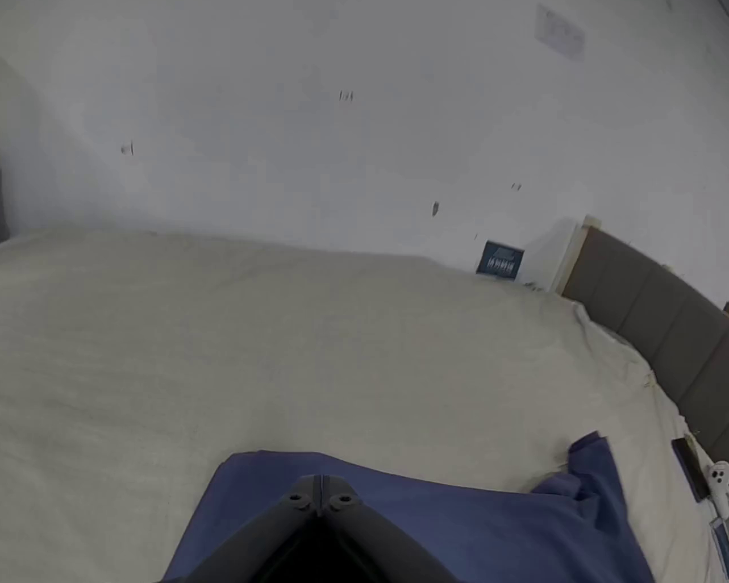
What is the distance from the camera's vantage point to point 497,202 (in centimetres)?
103.5

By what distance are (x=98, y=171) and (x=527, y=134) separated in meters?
1.400

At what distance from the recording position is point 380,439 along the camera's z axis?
35.6cm

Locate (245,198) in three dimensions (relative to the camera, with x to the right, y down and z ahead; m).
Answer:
(-0.348, -0.288, 0.903)

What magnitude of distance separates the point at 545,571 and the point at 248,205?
1.047 meters

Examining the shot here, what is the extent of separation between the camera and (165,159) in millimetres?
801

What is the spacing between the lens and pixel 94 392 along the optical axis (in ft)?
0.940

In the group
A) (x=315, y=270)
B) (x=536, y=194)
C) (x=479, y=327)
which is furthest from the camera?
(x=536, y=194)

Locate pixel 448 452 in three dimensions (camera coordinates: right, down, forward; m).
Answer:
(0.110, 0.195, 0.361)

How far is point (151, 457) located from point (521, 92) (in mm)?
1282

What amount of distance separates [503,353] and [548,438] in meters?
0.219

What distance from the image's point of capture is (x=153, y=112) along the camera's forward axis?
731mm

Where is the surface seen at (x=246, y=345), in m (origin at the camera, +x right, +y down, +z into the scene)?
(-0.175, 0.078, 0.452)

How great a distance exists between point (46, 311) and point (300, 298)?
498mm

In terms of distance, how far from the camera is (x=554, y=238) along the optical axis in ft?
3.682

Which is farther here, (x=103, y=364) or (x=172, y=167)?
(x=172, y=167)

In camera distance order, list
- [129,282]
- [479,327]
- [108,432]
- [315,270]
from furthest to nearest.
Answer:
1. [315,270]
2. [479,327]
3. [129,282]
4. [108,432]

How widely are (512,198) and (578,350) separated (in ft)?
1.857

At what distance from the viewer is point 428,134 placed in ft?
2.989

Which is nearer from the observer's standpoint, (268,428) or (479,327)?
(268,428)

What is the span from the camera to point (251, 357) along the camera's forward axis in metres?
0.427

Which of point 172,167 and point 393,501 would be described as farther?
point 172,167

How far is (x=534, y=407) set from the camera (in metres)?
0.478
